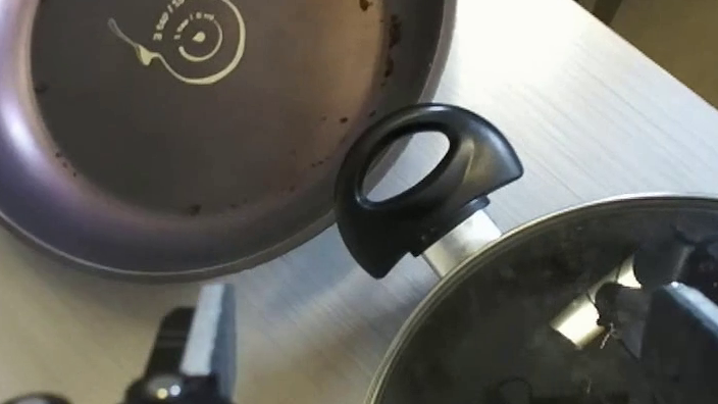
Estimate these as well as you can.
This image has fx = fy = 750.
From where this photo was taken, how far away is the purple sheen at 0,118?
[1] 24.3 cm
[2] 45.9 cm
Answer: 2
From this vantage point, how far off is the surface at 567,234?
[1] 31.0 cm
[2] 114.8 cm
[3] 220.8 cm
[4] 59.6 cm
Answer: 1
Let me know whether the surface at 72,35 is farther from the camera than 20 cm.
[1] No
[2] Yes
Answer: 2
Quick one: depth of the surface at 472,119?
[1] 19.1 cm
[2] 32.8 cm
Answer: 2
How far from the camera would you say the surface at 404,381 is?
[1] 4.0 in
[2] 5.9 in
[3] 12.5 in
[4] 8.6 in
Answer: 3
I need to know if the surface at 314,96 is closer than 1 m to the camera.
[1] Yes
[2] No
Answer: 1
